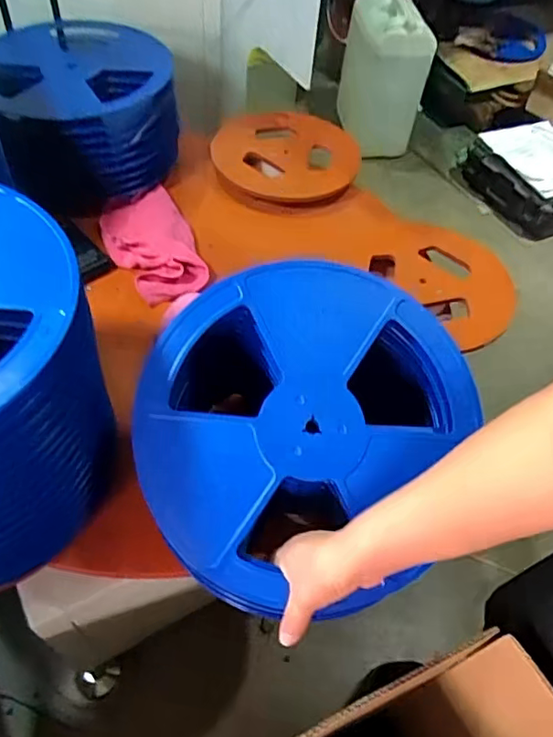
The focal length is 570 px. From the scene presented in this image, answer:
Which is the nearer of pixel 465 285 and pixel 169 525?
pixel 169 525

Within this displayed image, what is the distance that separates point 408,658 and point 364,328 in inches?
28.98

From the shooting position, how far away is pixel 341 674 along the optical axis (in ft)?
3.268

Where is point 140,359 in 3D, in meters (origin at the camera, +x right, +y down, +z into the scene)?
(-0.210, -0.012, 0.865)

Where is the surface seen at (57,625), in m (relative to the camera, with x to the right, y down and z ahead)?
(-0.274, 0.321, 0.680)

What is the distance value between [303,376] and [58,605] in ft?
1.419

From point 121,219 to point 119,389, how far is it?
28.5 cm

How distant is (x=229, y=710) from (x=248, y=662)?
0.084m

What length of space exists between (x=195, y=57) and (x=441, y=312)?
0.743 metres

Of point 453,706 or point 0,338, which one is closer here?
point 0,338

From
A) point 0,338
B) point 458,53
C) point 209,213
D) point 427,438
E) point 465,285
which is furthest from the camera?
point 458,53

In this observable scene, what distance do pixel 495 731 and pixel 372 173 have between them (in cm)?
161.7

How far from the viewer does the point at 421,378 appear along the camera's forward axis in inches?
23.11

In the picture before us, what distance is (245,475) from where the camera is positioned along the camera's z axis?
20.38 inches

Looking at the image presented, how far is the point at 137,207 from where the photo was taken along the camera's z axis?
953mm

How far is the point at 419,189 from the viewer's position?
184.2cm

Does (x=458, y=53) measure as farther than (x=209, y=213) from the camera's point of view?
Yes

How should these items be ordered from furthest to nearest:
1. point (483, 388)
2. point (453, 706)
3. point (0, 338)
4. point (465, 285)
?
1. point (483, 388)
2. point (465, 285)
3. point (453, 706)
4. point (0, 338)

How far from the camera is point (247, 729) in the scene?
0.913 meters

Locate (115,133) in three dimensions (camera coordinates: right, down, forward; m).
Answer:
(-0.246, -0.356, 0.872)

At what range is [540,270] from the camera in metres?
1.646

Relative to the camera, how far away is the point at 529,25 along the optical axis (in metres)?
2.192

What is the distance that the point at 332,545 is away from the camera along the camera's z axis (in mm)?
460
